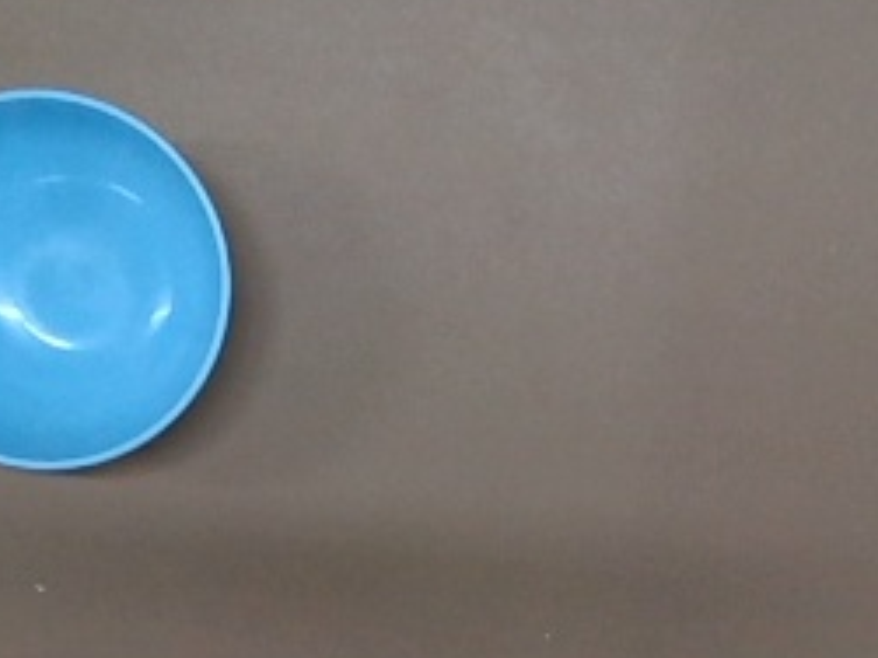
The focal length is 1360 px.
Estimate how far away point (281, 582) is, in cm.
55.1
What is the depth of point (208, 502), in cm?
54.6
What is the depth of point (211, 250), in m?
0.49
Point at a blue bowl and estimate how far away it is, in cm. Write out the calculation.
Pixel: (36, 243)
Endpoints: (41, 92), (41, 467)
Size in the image = 467 − 92 = 375 px
True size ≈ 13.5 cm
Distance = focal length × true size / size in the image = 1360 × 13.5 / 375 = 49.0 cm
